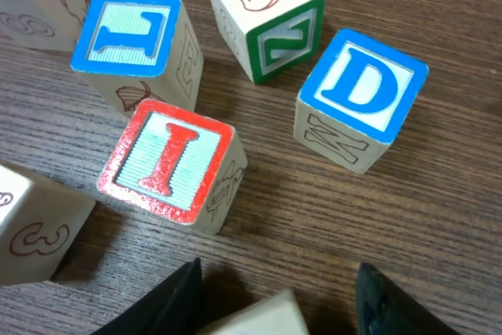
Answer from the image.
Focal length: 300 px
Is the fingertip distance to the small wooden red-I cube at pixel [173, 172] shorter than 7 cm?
yes
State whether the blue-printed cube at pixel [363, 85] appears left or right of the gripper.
right
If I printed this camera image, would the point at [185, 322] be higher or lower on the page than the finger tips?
lower
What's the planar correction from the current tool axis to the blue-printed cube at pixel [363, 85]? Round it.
right: 3 cm; up: 6 cm
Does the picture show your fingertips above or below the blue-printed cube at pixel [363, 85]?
below
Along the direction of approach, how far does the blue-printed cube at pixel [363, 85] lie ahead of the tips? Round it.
around 2 cm
